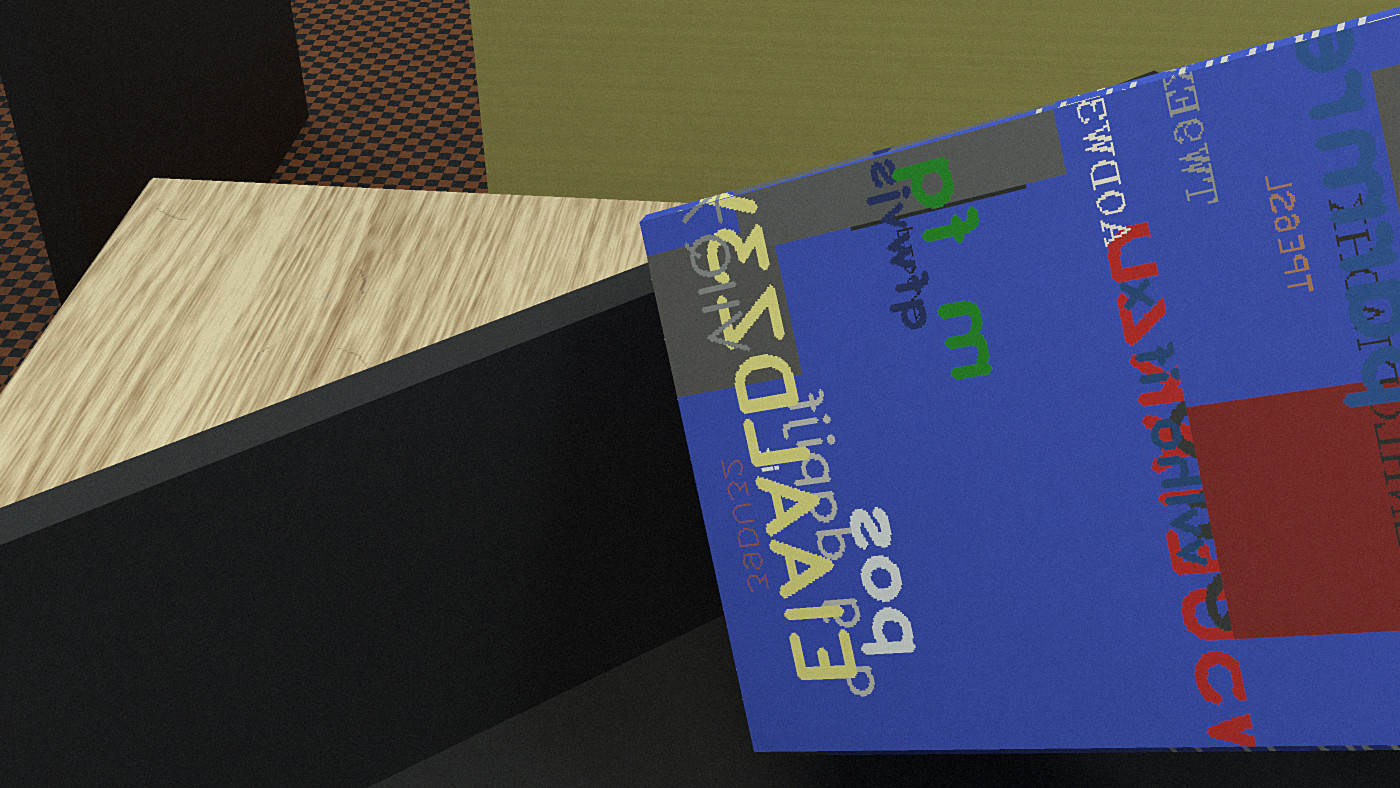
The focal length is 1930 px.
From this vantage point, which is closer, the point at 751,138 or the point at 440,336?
the point at 440,336

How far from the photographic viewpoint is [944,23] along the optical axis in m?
0.800

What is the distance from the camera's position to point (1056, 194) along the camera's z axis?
0.220 m

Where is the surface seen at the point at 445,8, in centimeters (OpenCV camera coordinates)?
(-35.0, -53.0, 265.7)

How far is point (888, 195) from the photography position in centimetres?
23.6

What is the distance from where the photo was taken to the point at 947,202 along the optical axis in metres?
0.230

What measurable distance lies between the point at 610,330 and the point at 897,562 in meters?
0.066

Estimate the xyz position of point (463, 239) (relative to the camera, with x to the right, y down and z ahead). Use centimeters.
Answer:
(-5.4, -3.6, 44.5)

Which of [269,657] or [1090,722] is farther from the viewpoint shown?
[269,657]

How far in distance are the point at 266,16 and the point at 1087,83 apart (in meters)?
1.602

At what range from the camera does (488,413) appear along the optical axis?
283 millimetres

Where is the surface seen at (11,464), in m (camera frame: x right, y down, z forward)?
(-0.136, 0.014, 0.381)

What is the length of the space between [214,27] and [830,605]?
6.392 feet

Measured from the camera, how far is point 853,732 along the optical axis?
25.4 cm

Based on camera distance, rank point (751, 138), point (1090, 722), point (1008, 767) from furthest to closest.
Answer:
point (751, 138) > point (1008, 767) > point (1090, 722)

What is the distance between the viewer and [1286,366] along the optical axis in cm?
20.6

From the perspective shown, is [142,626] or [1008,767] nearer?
[142,626]

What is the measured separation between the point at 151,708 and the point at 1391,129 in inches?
7.15

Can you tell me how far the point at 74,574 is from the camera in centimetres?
25.5

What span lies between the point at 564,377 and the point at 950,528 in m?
0.074

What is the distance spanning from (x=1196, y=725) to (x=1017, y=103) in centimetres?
62.4

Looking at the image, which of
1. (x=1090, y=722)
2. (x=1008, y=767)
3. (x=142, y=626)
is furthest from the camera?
(x=1008, y=767)

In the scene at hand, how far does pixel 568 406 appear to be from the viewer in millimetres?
291
